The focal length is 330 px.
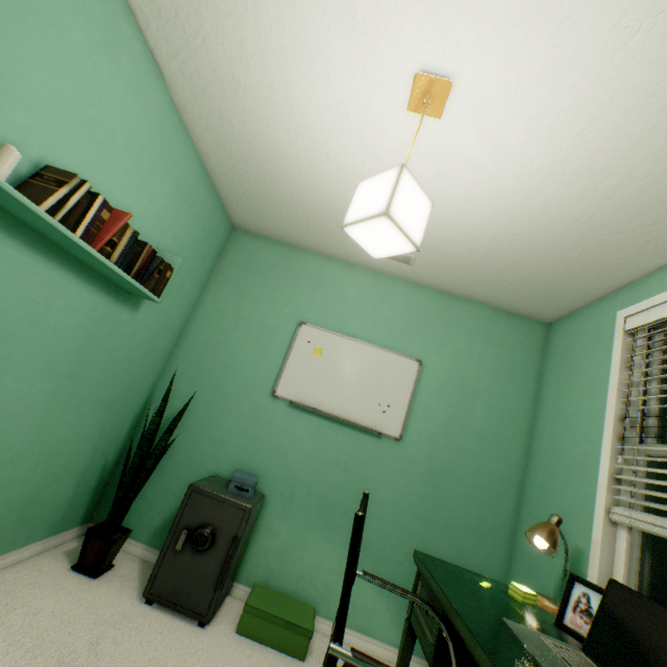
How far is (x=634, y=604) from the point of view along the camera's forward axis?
1.06 m

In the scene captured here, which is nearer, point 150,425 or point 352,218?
point 352,218

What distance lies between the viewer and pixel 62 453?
5.98 feet

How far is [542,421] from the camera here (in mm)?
2332

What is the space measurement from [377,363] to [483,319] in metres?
0.93

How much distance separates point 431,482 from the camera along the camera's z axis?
2.33 m

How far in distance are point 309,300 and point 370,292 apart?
1.67 ft

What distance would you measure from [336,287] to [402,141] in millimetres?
1331

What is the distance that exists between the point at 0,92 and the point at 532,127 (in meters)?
1.87

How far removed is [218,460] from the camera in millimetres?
2373

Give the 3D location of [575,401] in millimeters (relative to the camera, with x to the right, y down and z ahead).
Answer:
(1500, 423, 2064)

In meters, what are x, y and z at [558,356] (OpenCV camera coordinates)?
(1.62, 0.17, 2.40)

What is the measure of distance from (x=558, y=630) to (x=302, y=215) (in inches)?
99.2

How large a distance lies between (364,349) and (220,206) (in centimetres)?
157

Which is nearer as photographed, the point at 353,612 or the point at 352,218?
the point at 352,218

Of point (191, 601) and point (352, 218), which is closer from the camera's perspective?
point (352, 218)

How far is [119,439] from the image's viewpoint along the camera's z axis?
2277 mm

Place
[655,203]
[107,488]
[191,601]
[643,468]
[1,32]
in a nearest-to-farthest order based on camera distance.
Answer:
1. [1,32]
2. [655,203]
3. [643,468]
4. [191,601]
5. [107,488]

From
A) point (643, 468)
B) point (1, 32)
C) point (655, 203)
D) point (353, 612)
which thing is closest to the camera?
point (1, 32)

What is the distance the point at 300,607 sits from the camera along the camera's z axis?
6.56 ft

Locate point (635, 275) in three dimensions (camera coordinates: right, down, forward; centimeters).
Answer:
(168, -32, 186)

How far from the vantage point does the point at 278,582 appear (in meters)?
2.16

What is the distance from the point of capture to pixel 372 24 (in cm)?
116
